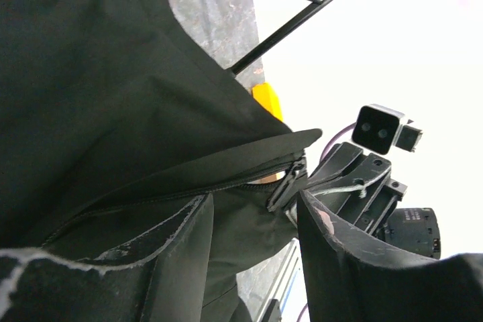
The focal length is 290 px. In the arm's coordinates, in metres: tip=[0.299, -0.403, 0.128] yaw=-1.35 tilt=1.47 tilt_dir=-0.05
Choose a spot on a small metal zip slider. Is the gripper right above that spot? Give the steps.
Small metal zip slider: pixel (296, 171)
Going straight down, the gripper lands at: (99, 215)
Offset right in the picture: about 0.026 m
Offset up in the picture: about 0.022 m
Picture right, in the arm's axes = (cos(yaw), sin(yaw)) = (cos(-1.35), sin(-1.35)) = (0.219, -0.976)
Picture up, in the arm's axes = (-sin(yaw), cos(yaw)) = (0.976, 0.219)
Move = offset right * picture right + offset up * picture up = 0.026 * (0.219, -0.976) + 0.022 * (0.976, 0.219) = (0.027, -0.021) m
Target = tip + move = (0.299, -0.403) + (0.027, -0.021) = (0.326, -0.424) m
Length of the move = sqrt(0.027^2 + (-0.021)^2) = 0.034 m
Lined up (within 0.02 m)? 0.034 >= 0.02, so no
